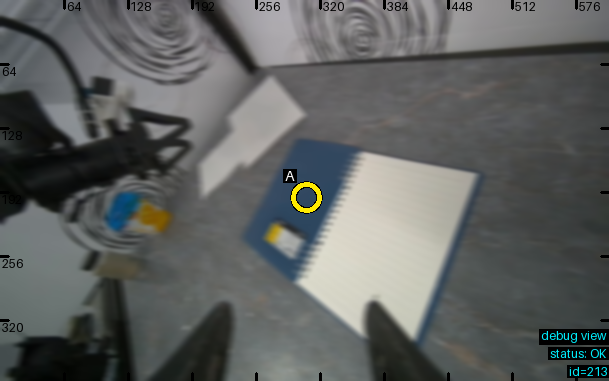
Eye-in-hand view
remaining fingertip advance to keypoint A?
24.7 cm

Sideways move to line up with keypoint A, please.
right: 1.1 cm

